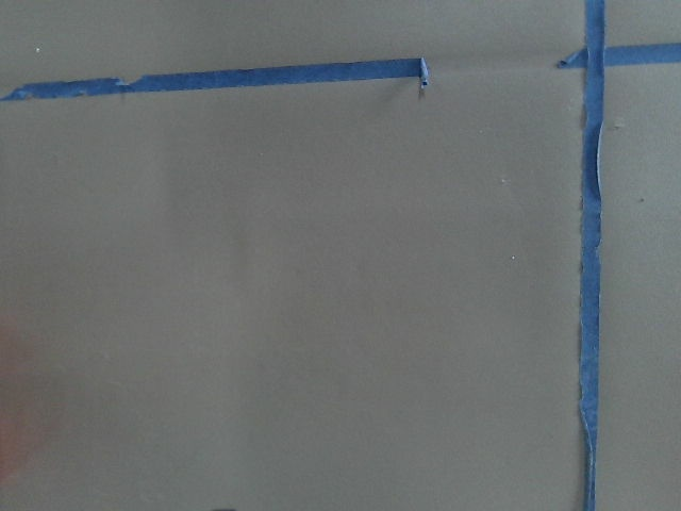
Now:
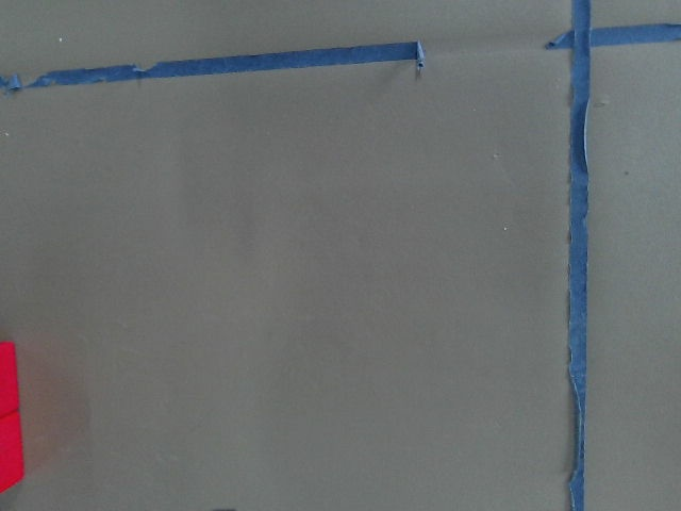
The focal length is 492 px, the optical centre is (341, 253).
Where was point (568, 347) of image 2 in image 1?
[579, 383]
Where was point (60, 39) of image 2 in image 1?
[37, 49]
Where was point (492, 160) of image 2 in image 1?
[499, 185]
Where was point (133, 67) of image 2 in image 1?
[116, 81]
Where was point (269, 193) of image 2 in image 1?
[263, 217]
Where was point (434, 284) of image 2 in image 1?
[438, 315]
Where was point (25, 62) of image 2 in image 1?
out of view
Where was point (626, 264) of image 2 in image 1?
[640, 296]
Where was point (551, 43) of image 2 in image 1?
[563, 61]
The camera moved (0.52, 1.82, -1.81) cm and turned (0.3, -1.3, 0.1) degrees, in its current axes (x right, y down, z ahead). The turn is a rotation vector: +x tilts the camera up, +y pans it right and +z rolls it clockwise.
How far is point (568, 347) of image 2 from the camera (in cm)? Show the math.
Same point in image 1: (579, 383)
Lens distortion: small
Without the rotation = (579, 383) rotated by (-0.3, 1.3, -0.1) degrees = (594, 387)
Parallax in y = 387 - 347 = 40 px
Pixels from centre = 387 - 253 = 134 px
Depth = (focal length * move down - pixels from centre * move ahead) / parallax = (492 * 1.82 - 134 * (-1.81)) / 40 = (895.44 - (-242.54)) / 40 = 1137.98 / 40 = 28.4 cm
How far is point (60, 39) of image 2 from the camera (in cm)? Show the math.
Same point in image 1: (37, 49)
Lens distortion: small
Without the rotation = (37, 49) rotated by (-0.3, 1.3, -0.1) degrees = (52, 55)
Parallax in y = 55 - 39 = 16 px
Pixels from centre = 55 - 253 = -198 px
Depth = (focal length * move down - pixels from centre * move ahead) / parallax = (492 * 1.82 - (-198) * (-1.81)) / 16 = (895.44 - 358.38) / 16 = 537.06 / 16 = 33.6 cm
